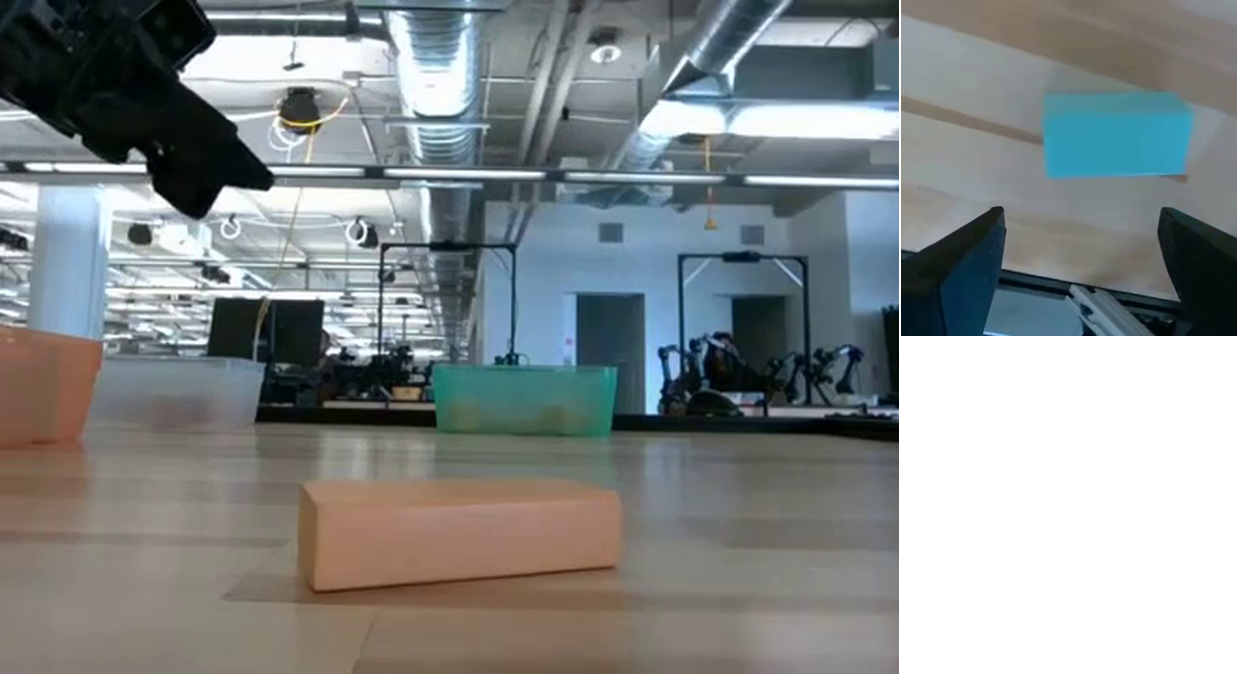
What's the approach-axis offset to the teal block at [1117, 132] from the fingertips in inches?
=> 0.7
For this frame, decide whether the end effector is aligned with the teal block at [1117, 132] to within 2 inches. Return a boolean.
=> true
